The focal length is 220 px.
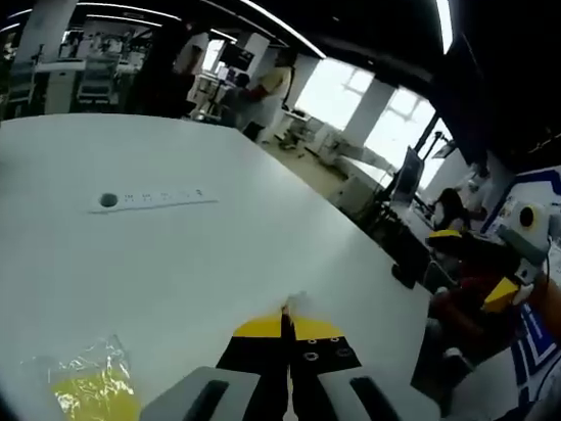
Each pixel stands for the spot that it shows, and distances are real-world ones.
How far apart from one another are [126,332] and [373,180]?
2.117 metres

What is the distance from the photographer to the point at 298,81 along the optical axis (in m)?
5.188

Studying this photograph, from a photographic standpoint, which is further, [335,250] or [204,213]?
[335,250]

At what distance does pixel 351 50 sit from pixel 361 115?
5.228ft

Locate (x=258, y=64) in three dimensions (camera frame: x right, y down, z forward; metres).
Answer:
(-0.752, -4.692, 5.816)

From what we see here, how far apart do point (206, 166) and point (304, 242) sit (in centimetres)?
36.0

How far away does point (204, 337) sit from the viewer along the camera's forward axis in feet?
0.752

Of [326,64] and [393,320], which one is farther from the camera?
[326,64]

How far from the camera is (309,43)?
4.003 metres

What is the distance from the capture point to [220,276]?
1.069 ft

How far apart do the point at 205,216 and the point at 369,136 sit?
4850 mm

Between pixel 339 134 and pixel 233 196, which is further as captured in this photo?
pixel 339 134

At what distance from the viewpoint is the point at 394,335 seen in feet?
1.191

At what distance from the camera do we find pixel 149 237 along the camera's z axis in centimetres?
31.3

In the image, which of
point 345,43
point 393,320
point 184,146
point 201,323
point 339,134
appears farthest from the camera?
point 339,134

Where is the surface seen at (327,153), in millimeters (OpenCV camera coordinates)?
(1085, -1319, 4827)

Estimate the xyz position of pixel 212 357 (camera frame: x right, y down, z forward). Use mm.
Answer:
(-85, 179, 211)

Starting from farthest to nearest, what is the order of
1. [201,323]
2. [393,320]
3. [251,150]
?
[251,150], [393,320], [201,323]

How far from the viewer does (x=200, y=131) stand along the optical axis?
0.852 m

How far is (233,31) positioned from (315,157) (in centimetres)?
493.6

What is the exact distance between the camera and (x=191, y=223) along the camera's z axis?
0.392 metres

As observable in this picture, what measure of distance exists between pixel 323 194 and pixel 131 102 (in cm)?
305.6

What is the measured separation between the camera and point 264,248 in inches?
17.01
